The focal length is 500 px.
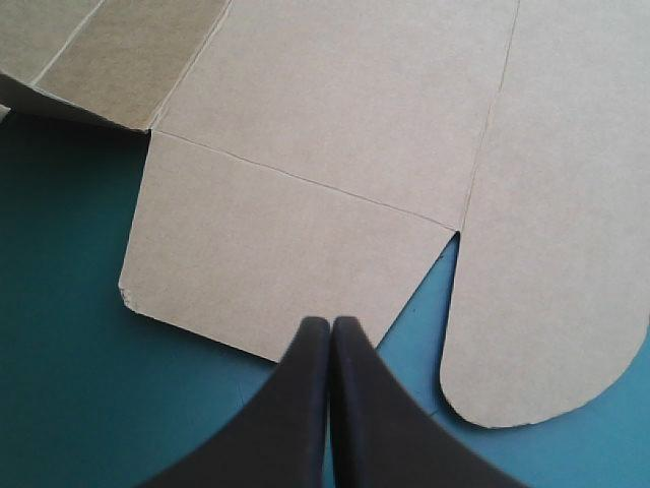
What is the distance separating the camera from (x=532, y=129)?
0.296 meters

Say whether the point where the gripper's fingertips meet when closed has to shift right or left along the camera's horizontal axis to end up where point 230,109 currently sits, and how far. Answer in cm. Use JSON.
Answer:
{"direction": "left", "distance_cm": 5.8}

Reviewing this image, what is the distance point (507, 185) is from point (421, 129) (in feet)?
0.192

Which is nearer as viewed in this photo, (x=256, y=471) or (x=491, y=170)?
(x=256, y=471)

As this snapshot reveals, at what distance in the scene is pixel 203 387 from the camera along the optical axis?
23.2 centimetres

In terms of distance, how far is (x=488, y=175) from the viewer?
0.281 meters

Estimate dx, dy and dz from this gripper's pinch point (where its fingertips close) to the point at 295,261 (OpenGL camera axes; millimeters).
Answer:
(-16, 11, -135)

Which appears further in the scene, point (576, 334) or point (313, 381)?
point (576, 334)

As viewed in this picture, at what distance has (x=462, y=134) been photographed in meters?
0.294

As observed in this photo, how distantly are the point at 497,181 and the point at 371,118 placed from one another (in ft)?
0.266

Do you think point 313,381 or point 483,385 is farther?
point 483,385

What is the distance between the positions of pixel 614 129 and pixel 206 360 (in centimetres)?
26.2

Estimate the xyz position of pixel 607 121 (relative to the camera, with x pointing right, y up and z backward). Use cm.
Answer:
(16.8, 5.9, -30.0)

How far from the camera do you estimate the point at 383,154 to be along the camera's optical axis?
0.288 meters

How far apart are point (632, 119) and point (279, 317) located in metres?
0.237

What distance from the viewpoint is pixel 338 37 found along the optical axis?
0.331 metres

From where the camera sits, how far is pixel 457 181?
0.279 metres

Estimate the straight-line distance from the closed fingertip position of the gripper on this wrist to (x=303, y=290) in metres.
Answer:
0.129

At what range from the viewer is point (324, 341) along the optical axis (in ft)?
0.340

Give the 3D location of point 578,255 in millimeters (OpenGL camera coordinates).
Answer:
(130, -18, -259)

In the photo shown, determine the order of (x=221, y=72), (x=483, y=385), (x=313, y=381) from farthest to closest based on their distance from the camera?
(x=221, y=72) → (x=483, y=385) → (x=313, y=381)

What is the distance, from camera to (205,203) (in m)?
0.273

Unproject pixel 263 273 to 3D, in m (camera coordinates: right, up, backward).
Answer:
(-0.031, -0.027, -0.255)

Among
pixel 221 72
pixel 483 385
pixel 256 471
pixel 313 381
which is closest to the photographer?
pixel 256 471

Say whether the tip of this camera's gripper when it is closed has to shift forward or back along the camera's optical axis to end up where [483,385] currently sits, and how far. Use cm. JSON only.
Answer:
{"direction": "forward", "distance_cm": 10.6}
